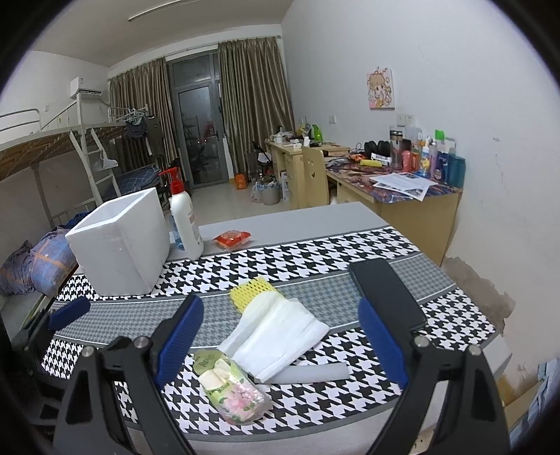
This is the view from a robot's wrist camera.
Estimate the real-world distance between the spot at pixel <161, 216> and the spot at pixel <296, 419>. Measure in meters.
0.467 m

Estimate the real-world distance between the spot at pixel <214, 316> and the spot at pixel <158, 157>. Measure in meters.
3.823 m

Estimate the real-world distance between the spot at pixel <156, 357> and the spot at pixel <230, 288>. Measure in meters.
0.299 m

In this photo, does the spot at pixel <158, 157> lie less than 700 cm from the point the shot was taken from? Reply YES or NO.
YES

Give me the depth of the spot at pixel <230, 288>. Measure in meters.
0.356 m

